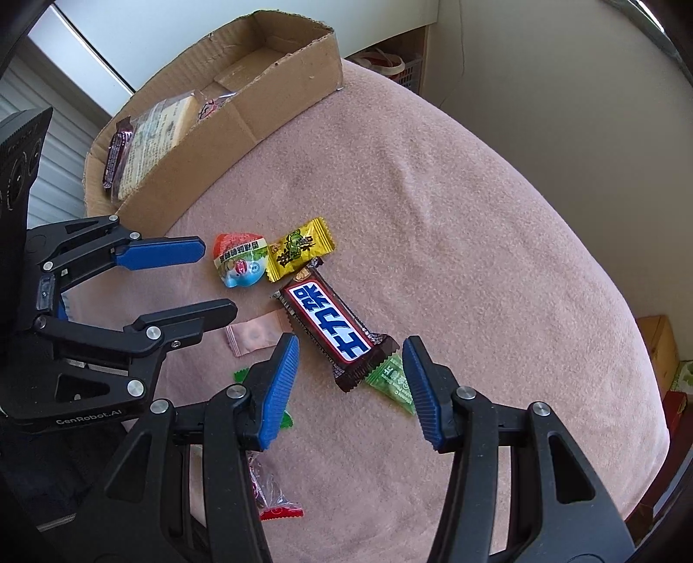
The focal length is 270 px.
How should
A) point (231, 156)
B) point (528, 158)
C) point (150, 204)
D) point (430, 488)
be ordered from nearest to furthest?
point (430, 488) < point (150, 204) < point (231, 156) < point (528, 158)

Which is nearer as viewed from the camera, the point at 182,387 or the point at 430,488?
the point at 430,488

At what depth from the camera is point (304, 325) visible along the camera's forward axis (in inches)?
5.91

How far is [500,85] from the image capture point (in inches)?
15.23

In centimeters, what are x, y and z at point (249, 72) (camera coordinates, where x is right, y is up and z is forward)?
(-10.9, 23.1, 22.1)

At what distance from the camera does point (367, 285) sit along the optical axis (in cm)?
16.8

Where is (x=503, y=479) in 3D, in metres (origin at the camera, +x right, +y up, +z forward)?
(0.114, -0.146, 0.126)

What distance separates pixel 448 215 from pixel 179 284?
0.687 feet

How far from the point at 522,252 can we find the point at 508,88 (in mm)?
487

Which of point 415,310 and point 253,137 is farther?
point 253,137

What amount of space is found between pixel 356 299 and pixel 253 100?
0.159 m

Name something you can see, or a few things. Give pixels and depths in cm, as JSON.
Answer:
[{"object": "yellow candy", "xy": [298, 250], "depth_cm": 16.8}, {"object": "red wrapped candy", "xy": [272, 498], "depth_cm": 12.9}, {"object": "pink sachet", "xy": [255, 336], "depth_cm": 16.7}, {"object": "brown chocolate bar", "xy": [333, 331], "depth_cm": 14.6}, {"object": "cracker pack", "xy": [151, 139], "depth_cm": 17.0}, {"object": "round red-and-blue snack", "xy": [240, 260], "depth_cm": 16.5}]

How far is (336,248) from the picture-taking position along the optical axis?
17.5cm

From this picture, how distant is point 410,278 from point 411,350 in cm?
6.8

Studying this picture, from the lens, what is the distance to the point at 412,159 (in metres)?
0.179

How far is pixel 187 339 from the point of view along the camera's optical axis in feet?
0.342

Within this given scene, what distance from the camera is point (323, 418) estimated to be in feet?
0.510

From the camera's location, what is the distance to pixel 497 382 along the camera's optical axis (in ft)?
0.472
